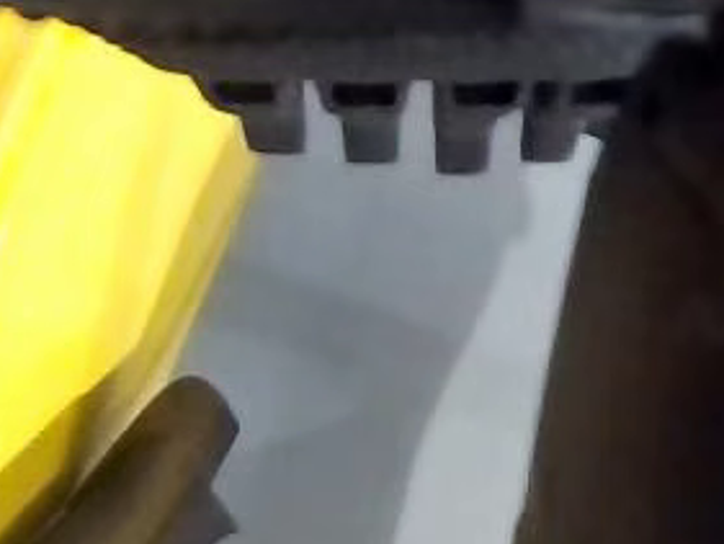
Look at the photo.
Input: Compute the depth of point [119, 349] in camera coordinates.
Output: approx. 46.3 centimetres
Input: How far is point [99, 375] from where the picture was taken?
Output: approx. 44.2 centimetres
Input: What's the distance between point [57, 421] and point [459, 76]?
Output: approx. 36.8 centimetres
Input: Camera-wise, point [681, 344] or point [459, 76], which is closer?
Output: point [681, 344]
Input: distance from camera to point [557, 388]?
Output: approx. 6.3 centimetres
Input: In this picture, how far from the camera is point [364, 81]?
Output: approx. 8.1 centimetres
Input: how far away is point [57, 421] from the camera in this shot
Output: approx. 39.6 centimetres
